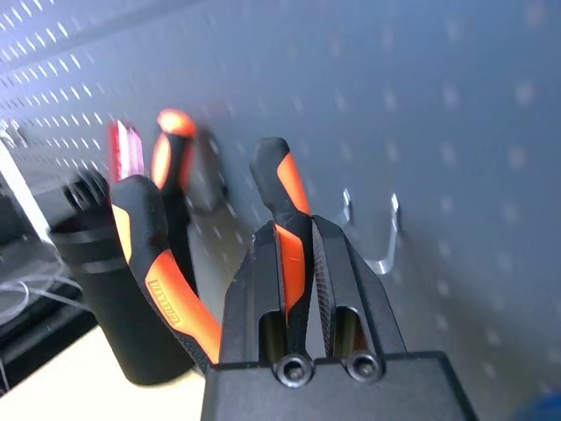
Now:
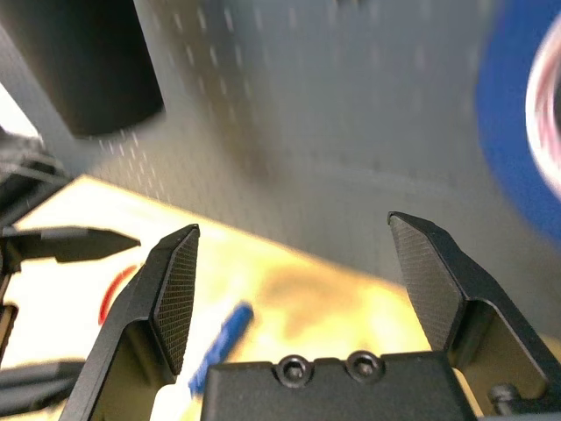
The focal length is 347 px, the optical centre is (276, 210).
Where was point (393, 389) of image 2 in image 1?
on the gripper
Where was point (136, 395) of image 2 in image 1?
on the gripper
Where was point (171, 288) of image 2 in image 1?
on the gripper
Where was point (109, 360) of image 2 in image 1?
on the gripper
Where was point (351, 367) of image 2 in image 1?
on the gripper
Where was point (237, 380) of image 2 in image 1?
on the gripper
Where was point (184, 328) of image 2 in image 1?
on the gripper
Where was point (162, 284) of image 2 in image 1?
on the gripper
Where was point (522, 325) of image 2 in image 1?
on the gripper
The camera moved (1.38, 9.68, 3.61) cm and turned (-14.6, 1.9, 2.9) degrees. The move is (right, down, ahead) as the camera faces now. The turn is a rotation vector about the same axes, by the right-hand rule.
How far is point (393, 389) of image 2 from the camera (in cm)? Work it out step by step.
Same point in image 1: it moves with the camera, so can't triangulate
Depth by eye ≈ 6.0 cm
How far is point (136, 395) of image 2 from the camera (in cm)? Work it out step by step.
Same point in image 1: it moves with the camera, so can't triangulate
Depth by eye ≈ 9.0 cm
